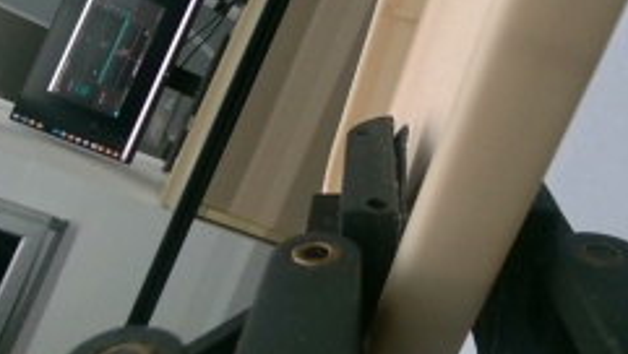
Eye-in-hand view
**Question:** Is distance camera to pixel (188, 71) smaller than 1 meter? (Y/N)
**Answer:** N

**Question:** dist pixel (22, 279) to pixel (188, 71)? (in meters) Just the number.
**Answer:** 0.81

**Question:** Pixel (290, 180) is how far from the camera? (in meters) Just the number.
**Answer:** 1.51

**Question:** Camera-to-pixel (22, 279) range? (in meters) Just the number.
**Answer:** 1.36

**Question:** Give me the difference in range between pixel (298, 89) and pixel (613, 170), the first being farther. (in meters) Just the number.
**Answer:** 1.27

**Question:** If I'm looking through this camera, how far away is pixel (256, 95)? (in meters) Just the number.
**Answer:** 1.45

**Question:** What depth would a depth sensor at the camera report for pixel (19, 253)? (in meters) Just the number.
**Answer:** 1.35

